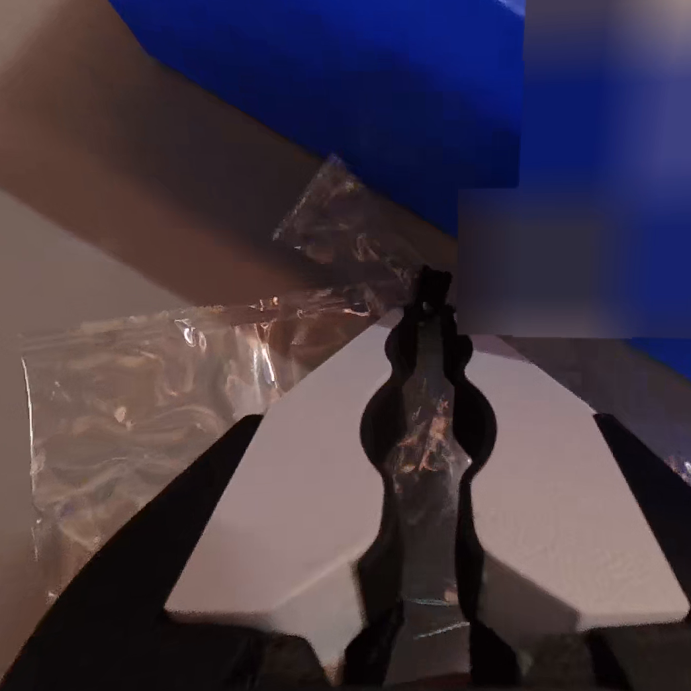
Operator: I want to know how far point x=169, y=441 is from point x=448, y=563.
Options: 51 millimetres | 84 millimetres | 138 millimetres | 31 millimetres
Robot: 84 millimetres
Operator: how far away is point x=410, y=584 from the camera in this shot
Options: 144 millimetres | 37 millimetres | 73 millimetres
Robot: 144 millimetres
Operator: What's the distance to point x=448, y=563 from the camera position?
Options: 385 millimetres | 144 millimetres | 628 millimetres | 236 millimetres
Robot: 144 millimetres
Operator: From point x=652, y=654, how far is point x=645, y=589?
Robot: 8 millimetres
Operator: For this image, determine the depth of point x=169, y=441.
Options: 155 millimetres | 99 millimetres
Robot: 155 millimetres
